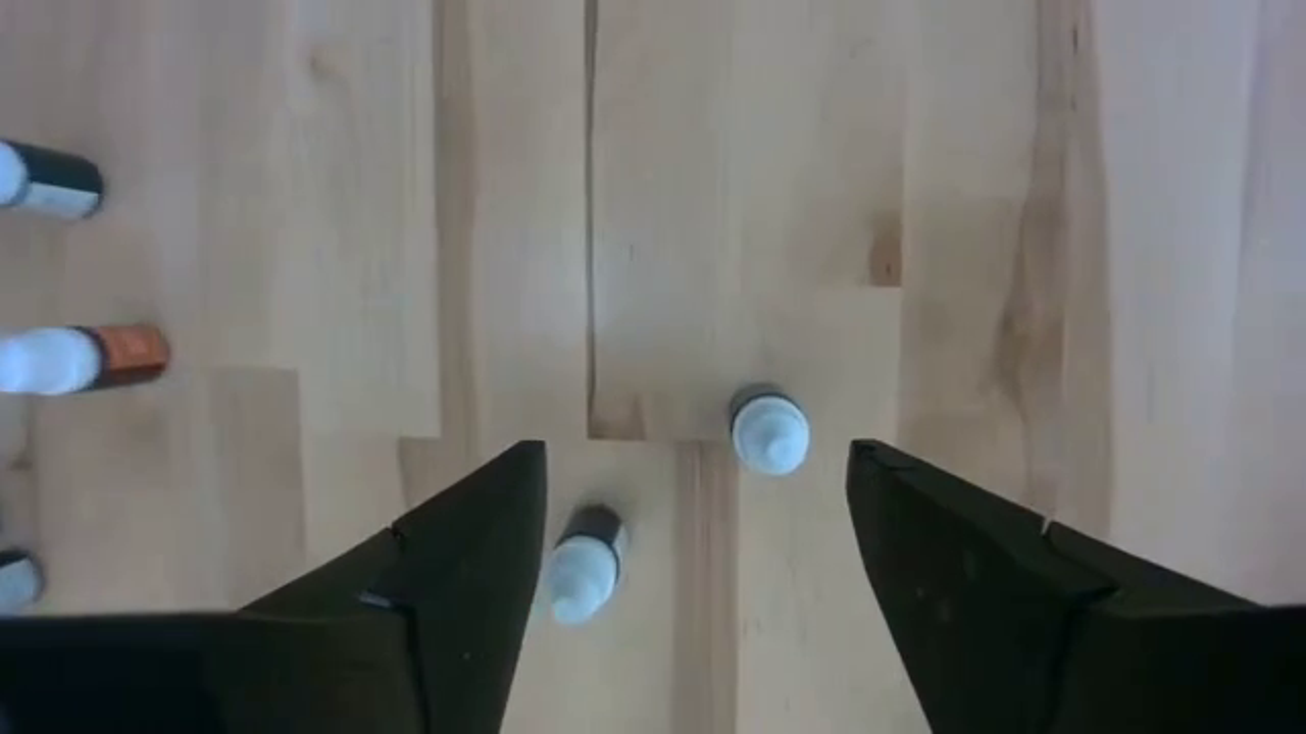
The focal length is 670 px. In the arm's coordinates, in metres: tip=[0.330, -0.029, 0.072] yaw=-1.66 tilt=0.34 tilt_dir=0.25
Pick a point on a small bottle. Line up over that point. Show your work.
Small bottle: pixel (62, 359)
Spot straight below the gripper: (717, 418)
Gap right in the image ≈ -0.166 m
Gap up in the image ≈ 0.017 m
Image right, in the arm's axes = (cos(yaw), sin(yaw)) = (cos(-1.66), sin(-1.66)) = (-0.089, -0.996)
Image up, in the arm's axes = (-sin(yaw), cos(yaw)) = (0.996, -0.089)
Move = gap right * image right + gap up * image up = -0.166 * (-0.089, -0.996) + 0.017 * (0.996, -0.089) = (0.032, 0.164) m
New position = tip + move = (0.330, -0.029) + (0.032, 0.164) = (0.362, 0.135) m
Distance to move = sqrt(0.032^2 + 0.164^2) = 0.167 m
Lined up before the move (within 0.02 m)? 0.167 >= 0.02, so no
